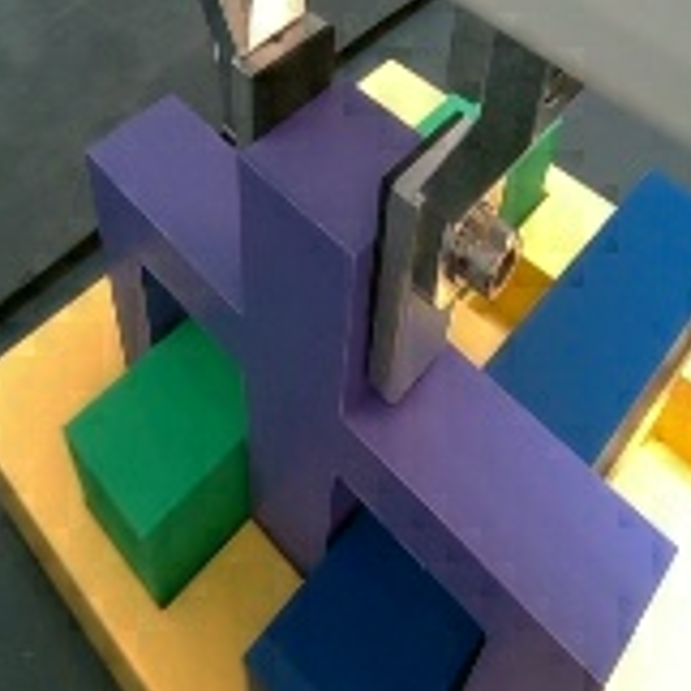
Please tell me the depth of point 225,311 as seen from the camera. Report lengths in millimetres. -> Depth: 161 mm.
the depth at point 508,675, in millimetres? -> The depth is 137 mm.
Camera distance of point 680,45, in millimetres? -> About 63 mm from the camera.
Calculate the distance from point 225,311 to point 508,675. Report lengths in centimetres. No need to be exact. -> Roughly 9 cm in a straight line.
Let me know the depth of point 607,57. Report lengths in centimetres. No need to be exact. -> 7 cm or so.
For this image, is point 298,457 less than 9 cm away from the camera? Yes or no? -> no
